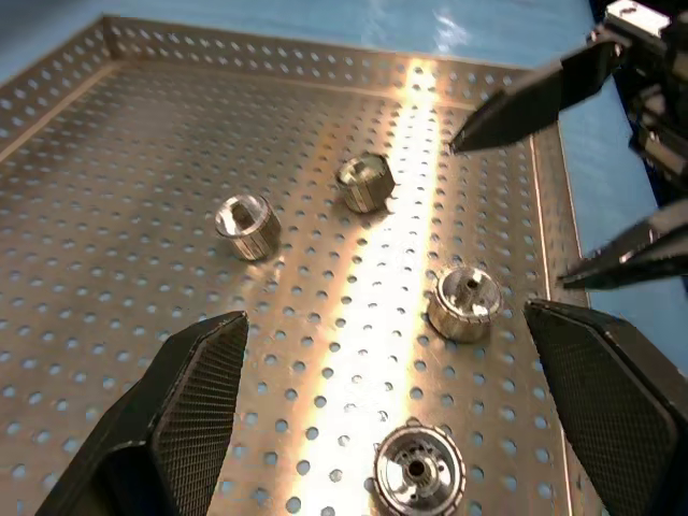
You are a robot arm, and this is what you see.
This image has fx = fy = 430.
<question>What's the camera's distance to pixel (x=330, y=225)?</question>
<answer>Its depth is about 268 millimetres.</answer>
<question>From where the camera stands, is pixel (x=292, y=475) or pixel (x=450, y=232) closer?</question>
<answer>Pixel (x=292, y=475) is closest.</answer>
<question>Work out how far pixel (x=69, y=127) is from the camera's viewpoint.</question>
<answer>Roughly 316 millimetres from the viewpoint.</answer>
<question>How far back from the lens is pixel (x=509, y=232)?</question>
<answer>Pixel (x=509, y=232) sits about 267 millimetres away.</answer>
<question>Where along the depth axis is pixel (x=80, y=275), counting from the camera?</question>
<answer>The depth is 241 millimetres.</answer>
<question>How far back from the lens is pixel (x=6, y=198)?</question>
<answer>Depth: 272 millimetres.</answer>
